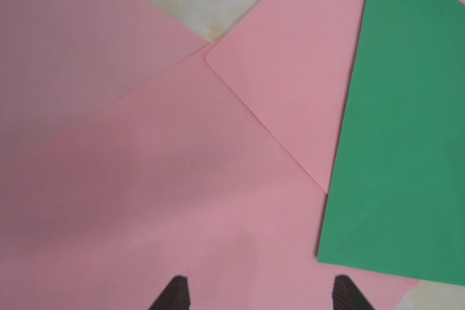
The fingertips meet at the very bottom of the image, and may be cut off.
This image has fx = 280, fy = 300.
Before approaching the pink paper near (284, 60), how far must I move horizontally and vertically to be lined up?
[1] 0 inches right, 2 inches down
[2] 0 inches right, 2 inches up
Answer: 2
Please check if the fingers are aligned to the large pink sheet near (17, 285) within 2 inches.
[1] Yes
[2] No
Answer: 2
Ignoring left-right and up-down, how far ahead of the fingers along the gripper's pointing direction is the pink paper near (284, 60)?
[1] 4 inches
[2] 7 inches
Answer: 1
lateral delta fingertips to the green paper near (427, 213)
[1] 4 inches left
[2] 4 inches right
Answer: 2
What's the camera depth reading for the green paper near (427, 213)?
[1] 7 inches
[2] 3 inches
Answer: 1
